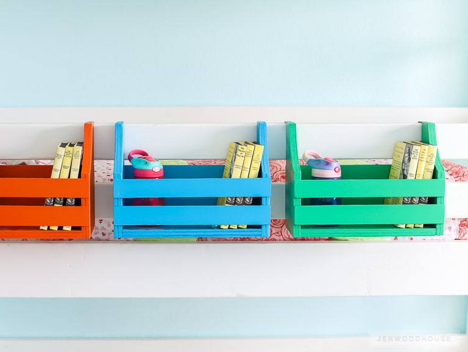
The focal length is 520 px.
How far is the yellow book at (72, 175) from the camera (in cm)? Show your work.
Opposite edges: (79, 142), (66, 230)
Real size ≈ 20.4 cm
Apparent size = sqrt((79 - 66)^2 + (230 - 142)^2) = 89 px
Distance = focal length * real size / apparent size = 520 * 20.4 / 89 = 119.2 cm
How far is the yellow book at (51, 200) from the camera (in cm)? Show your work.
Opposite edges: (63, 142), (43, 230)
Real size ≈ 20.6 cm
Apparent size = sqrt((63 - 43)^2 + (230 - 142)^2) = 90 px
Distance = focal length * real size / apparent size = 520 * 20.6 / 90 = 119.0 cm
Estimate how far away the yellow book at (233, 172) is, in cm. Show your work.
Opposite edges: (238, 141), (220, 228)
Real size ≈ 20.3 cm
Apparent size = sqrt((238 - 220)^2 + (228 - 141)^2) = 89 px
Distance = focal length * real size / apparent size = 520 * 20.3 / 89 = 118.6 cm
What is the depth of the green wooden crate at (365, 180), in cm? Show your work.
Opposite edges: (286, 179), (445, 179)
Real size ≈ 36.7 cm
Apparent size = 445 - 286 = 159 px
Distance = focal length * real size / apparent size = 520 * 36.7 / 159 = 120.0 cm
